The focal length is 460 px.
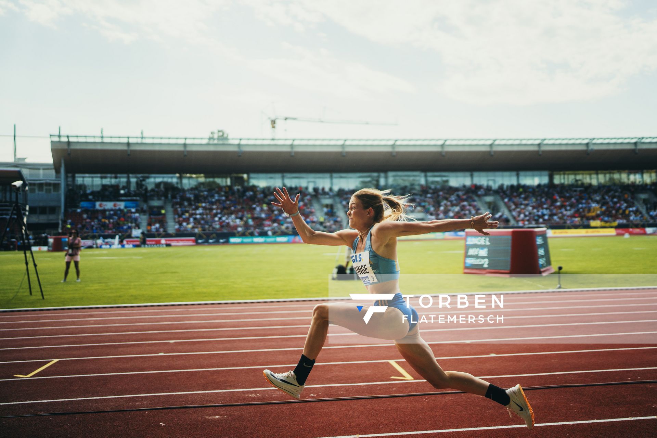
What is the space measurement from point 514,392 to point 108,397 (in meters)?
4.35

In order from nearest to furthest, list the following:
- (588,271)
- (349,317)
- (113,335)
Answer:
(349,317) < (113,335) < (588,271)

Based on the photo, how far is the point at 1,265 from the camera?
22656 millimetres

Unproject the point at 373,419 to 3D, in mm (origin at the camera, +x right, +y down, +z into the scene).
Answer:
(444, 1957, 4512)

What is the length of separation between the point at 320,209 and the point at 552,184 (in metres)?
30.8

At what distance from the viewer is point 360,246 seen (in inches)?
152

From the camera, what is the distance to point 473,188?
59031mm

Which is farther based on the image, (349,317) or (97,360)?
(97,360)

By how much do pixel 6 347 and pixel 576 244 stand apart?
1268 inches

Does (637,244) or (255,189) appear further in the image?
(255,189)

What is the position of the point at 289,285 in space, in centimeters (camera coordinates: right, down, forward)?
(-122, 207, 1443)

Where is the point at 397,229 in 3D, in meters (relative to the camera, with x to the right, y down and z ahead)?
(0.54, 0.08, 3.60)

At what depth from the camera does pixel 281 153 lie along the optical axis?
50.9 metres

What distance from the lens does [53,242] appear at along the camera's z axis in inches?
1451

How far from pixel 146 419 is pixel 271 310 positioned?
577 centimetres

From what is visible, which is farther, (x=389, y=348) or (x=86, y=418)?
(x=389, y=348)

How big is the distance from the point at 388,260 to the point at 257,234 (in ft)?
133

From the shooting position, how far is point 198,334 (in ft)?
27.5

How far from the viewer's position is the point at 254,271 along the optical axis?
18875 millimetres

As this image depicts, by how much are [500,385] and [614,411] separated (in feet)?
3.99

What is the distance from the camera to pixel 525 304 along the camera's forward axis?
10805 mm

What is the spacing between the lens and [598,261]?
19.7m

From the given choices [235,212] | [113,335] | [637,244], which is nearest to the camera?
[113,335]
